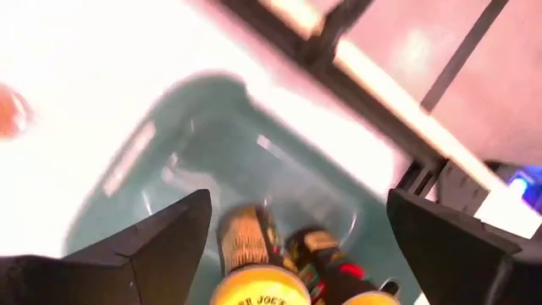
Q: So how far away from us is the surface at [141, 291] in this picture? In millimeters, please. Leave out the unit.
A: 62
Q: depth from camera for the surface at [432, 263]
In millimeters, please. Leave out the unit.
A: 80
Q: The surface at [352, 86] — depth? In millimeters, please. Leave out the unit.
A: 228
